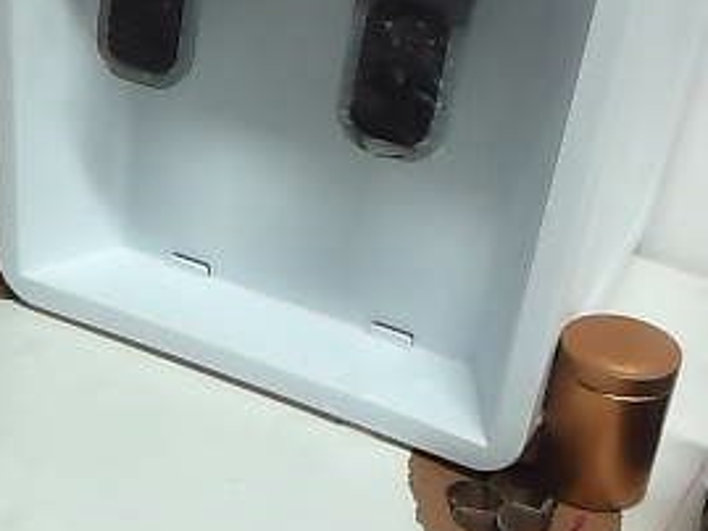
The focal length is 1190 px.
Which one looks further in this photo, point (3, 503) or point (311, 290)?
point (311, 290)

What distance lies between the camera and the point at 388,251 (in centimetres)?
48.7

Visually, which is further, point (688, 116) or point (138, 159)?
point (688, 116)

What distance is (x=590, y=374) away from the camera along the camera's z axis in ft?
1.46

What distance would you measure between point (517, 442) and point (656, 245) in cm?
22.7

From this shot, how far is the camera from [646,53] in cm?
43.4

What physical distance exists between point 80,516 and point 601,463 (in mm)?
196

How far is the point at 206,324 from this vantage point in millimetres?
506

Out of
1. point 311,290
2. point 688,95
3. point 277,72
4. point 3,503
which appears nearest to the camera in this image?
point 3,503

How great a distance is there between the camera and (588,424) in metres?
0.45

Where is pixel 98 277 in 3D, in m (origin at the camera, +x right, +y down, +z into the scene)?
(-0.113, 0.005, 0.527)

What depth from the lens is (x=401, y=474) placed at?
0.47 meters

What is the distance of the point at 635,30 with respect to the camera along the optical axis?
40.2 centimetres

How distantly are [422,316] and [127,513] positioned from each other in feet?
0.48

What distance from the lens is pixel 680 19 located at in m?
0.49

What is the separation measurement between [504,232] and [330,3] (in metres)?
0.11

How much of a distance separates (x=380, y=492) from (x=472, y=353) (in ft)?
0.24

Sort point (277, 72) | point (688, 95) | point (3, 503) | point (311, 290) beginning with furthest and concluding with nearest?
point (688, 95) → point (311, 290) → point (277, 72) → point (3, 503)

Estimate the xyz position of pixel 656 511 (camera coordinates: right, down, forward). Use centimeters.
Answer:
(11.8, 9.7, 47.2)

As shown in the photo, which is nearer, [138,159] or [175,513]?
[175,513]

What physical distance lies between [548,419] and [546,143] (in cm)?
11.1

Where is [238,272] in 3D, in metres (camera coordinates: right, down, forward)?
(-0.051, 0.003, 0.528)

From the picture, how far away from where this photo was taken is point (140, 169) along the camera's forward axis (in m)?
0.53
